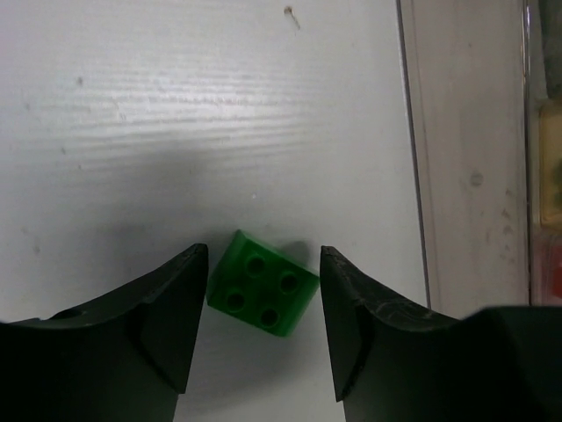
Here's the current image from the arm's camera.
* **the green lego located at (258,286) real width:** 1.6 inches
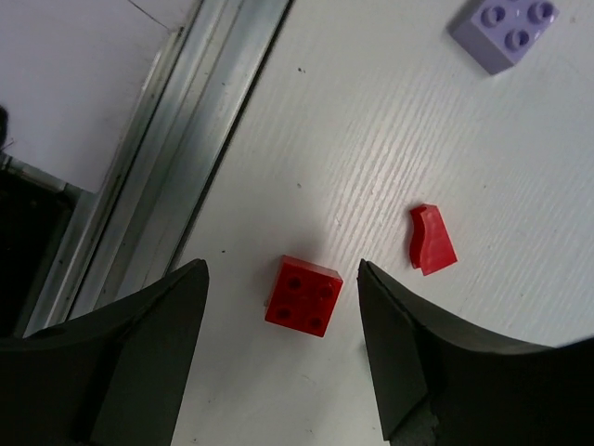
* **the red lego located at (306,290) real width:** 1.2 inches
